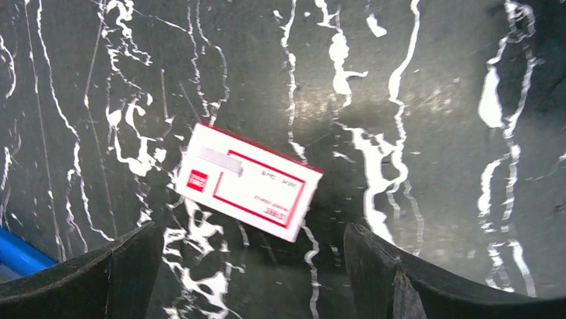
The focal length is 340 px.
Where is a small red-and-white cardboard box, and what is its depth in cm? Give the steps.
Location: (240, 178)
Opposite edges: (184, 155), (307, 207)
Span in the image = √((307 - 184)² + (207 - 155)²) = 134 px
Real span ≈ 7.2 cm
Distance from the camera = focal length × real span / span in the image = 340 × 7.2 / 134 = 18.3 cm
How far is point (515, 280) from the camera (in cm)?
16.8
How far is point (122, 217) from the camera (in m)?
0.201
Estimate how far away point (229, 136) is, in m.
0.180
